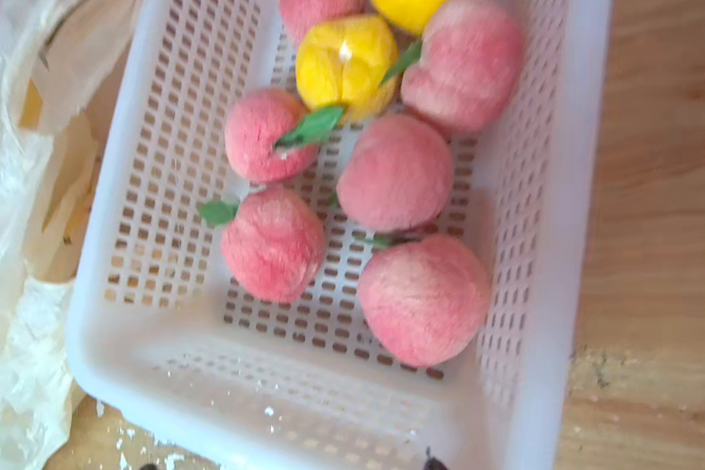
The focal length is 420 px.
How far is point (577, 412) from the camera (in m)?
0.234
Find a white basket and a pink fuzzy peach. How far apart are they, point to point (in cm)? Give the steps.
White basket: at (275, 388), depth ≈ 25.4 cm
Pink fuzzy peach: at (423, 290), depth ≈ 20.8 cm
Offset in the image plane ≈ 9.7 cm
Depth offset = 25.4 - 20.8 = 4.6 cm
Distance = √(offset in the image plane² + depth offset²) = √(9.7² + 4.6²) = 10.7 cm
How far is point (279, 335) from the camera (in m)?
0.314
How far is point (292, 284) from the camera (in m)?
0.267
